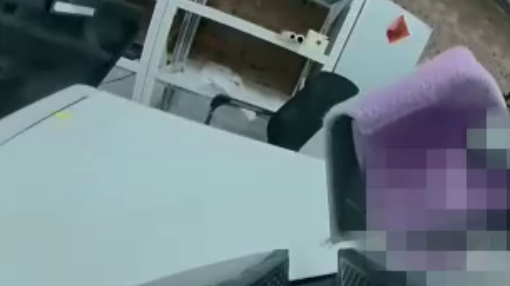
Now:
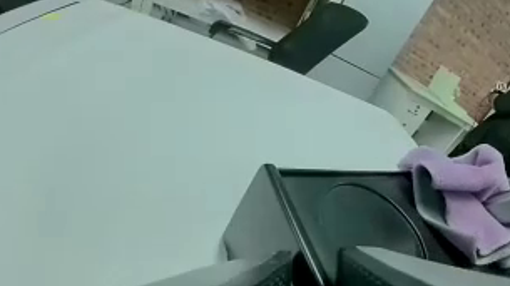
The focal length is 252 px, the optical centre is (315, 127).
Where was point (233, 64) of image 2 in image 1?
[230, 148]
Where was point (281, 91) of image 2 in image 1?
[277, 170]
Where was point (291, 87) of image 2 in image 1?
[287, 166]
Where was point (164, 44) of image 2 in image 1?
[166, 136]
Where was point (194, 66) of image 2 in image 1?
[195, 157]
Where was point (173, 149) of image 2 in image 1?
[178, 247]
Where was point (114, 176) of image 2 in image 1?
[128, 276]
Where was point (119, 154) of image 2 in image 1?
[131, 255]
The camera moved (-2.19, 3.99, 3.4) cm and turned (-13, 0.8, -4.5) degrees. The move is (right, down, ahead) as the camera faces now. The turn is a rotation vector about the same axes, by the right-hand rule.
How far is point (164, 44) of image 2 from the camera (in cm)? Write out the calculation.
Same point in image 1: (166, 136)
Lens distortion: too large to triangulate
Estimated depth ≈ 37.3 cm
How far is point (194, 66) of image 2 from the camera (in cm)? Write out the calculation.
Same point in image 1: (195, 157)
Lens distortion: too large to triangulate
Estimated depth ≈ 37.1 cm
